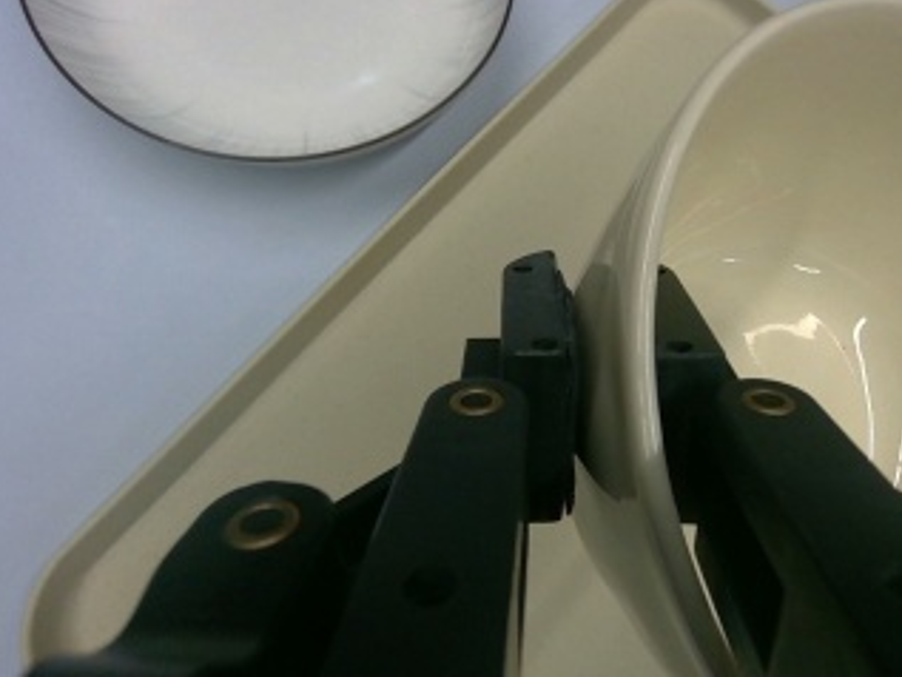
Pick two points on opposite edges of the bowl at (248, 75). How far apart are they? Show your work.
True span ≈ 13.7 cm
Edges: (69, 78), (468, 78)
Span in pixels = 468 − 69 = 399 px
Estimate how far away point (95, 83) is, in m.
0.216
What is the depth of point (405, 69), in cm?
25.4
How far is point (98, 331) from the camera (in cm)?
22.0
